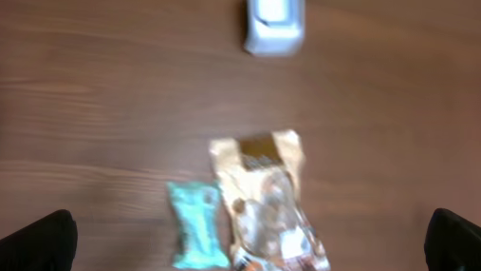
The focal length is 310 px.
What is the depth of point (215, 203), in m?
0.477
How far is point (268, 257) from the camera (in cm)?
46.8
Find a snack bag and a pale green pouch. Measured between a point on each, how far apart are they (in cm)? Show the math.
Snack bag: at (257, 162), depth ~ 51.7 cm
Pale green pouch: at (194, 195), depth ~ 46.3 cm
Offset in the image plane ~ 10.6 cm
Depth offset = 51.7 - 46.3 = 5.4 cm
Total distance = sqrt(offset in the image plane**2 + depth offset**2) = sqrt(10.6**2 + 5.4**2) = 11.9 cm
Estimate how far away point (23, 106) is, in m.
0.446
